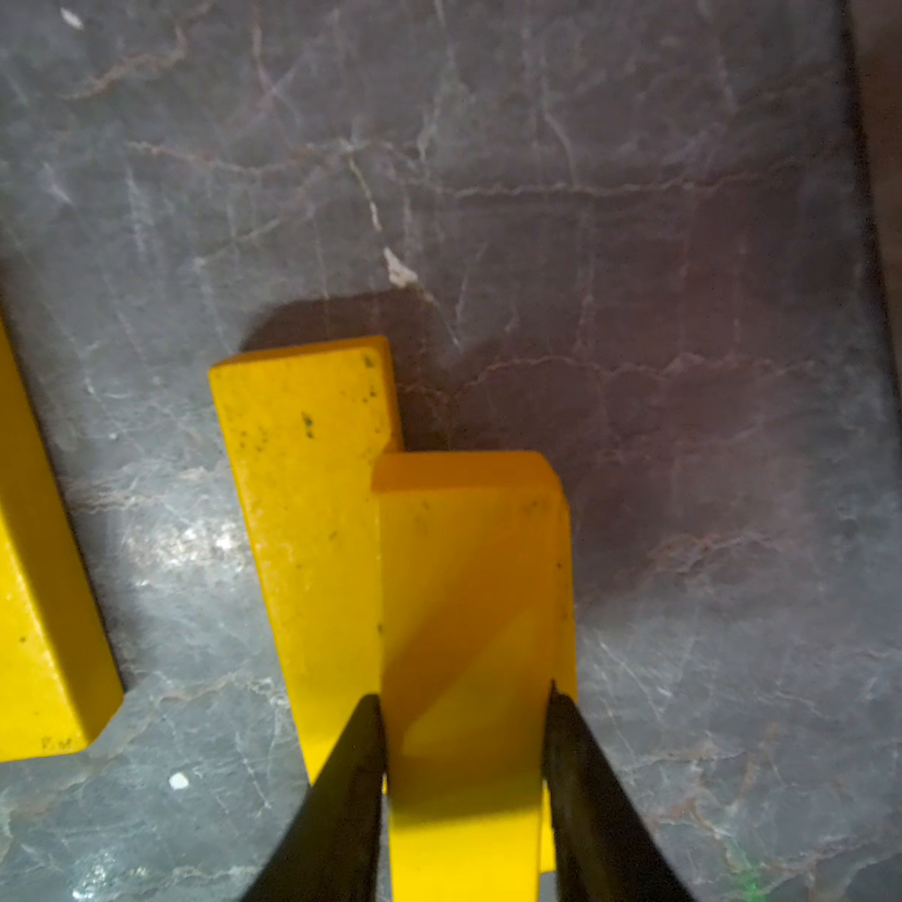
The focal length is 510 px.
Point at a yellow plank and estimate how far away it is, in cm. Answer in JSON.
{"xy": [470, 512], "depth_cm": 8.1}
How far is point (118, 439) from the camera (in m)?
0.100
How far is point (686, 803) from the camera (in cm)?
13.9
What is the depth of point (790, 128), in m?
0.095
